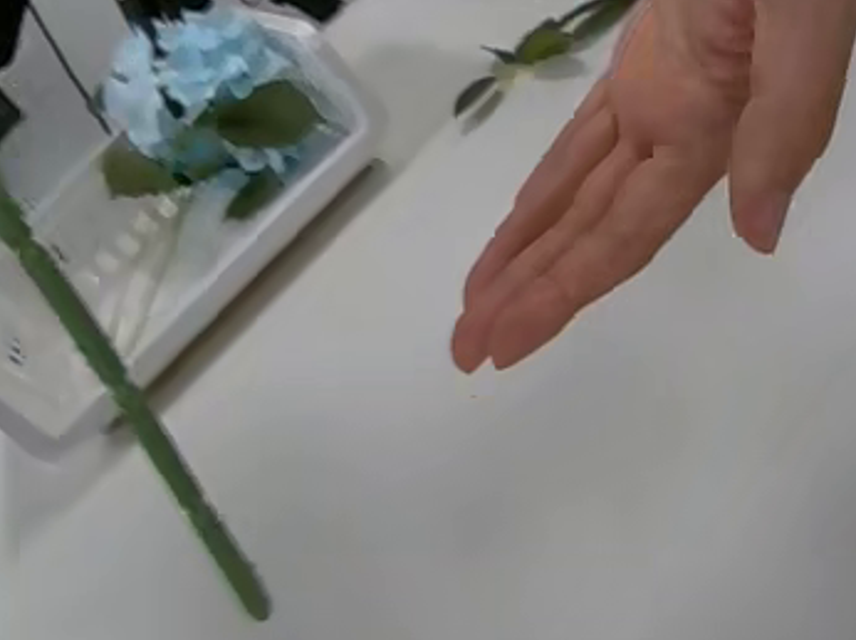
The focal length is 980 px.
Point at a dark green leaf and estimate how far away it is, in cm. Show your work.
Position in the image: (122, 169)
Opposite edges: (102, 156), (156, 195)
Apparent size = √((156 - 102)² + (195 - 156)²) = 67 px
Physical size ≈ 6.1 cm
Depth = focal length × physical size / apparent size = 980 × 6.1 / 67 = 89.2 cm
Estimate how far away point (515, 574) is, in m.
0.397
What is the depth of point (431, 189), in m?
0.682
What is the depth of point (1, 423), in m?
0.678
